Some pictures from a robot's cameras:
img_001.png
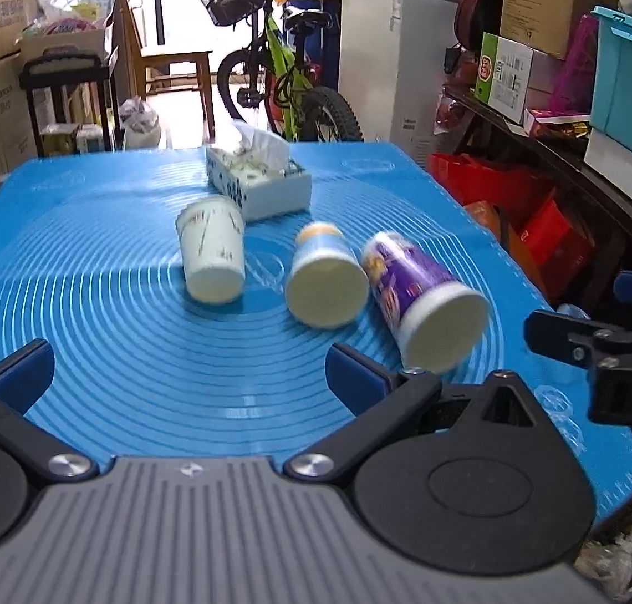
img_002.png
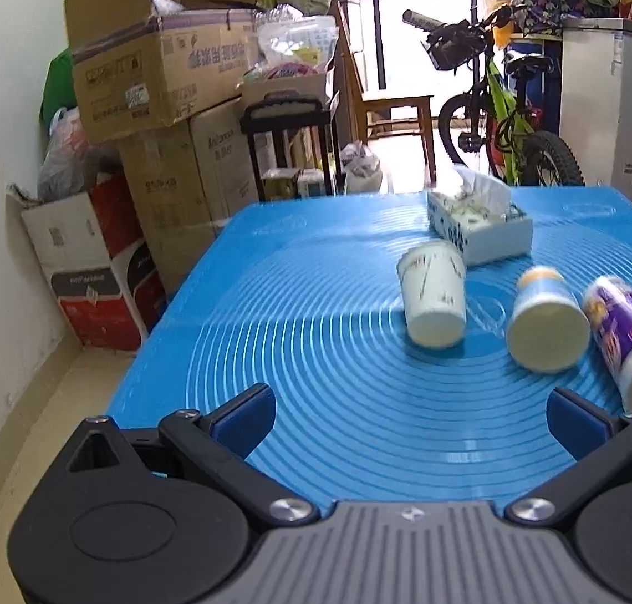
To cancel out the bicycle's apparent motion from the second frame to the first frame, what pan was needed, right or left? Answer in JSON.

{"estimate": "left"}

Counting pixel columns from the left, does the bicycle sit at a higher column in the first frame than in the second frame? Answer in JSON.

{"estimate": "no"}

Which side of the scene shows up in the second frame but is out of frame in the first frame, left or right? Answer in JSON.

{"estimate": "left"}

